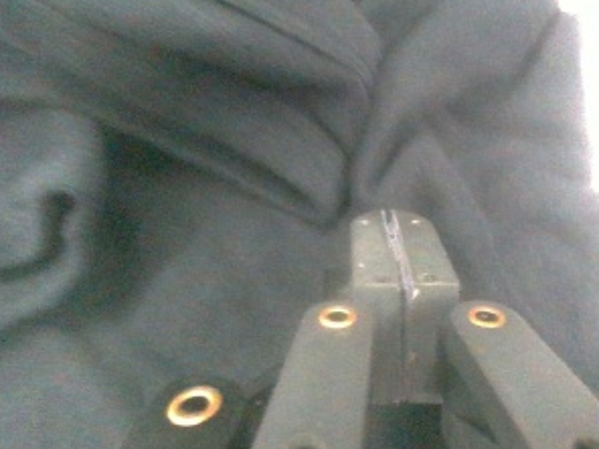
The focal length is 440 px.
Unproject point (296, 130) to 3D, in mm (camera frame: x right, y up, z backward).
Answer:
(-1, 25, -119)

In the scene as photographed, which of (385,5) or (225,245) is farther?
(385,5)

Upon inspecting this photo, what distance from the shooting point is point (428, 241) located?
0.300 ft

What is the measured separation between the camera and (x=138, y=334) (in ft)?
0.398

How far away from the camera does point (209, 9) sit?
0.095 metres

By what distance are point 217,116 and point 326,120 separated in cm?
3.0

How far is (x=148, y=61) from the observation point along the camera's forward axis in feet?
0.333

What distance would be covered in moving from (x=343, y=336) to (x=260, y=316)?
5.9 centimetres

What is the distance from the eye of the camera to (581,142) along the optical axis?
140 millimetres

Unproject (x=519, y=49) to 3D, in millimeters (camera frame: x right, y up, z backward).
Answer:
(76, 60, -143)

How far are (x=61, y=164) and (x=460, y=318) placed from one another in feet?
0.298

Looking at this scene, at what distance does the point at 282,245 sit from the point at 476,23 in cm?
9.6

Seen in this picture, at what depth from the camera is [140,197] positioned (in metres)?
0.127

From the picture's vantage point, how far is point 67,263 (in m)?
0.111

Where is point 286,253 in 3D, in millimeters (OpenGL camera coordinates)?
(-3, -8, -126)

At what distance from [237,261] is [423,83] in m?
0.075

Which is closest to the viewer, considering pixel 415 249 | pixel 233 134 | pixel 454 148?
pixel 415 249

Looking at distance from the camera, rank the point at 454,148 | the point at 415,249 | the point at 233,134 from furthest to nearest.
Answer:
the point at 454,148, the point at 233,134, the point at 415,249

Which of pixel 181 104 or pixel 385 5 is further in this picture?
pixel 385 5

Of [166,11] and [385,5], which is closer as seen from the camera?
[166,11]

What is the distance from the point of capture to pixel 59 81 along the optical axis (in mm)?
103

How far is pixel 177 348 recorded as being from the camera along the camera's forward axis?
0.389ft

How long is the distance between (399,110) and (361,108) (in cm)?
1.1
